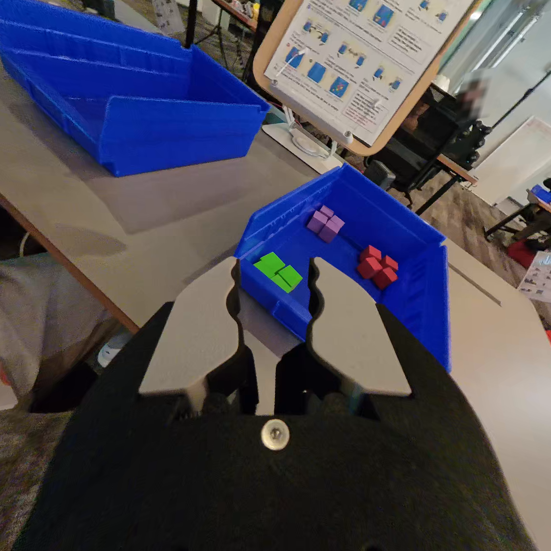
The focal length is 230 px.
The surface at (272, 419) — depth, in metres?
0.053 m
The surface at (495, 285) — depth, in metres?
0.620 m
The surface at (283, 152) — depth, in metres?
0.577 m
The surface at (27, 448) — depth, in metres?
0.216 m
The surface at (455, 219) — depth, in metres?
3.473 m
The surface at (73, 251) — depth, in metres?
0.226 m
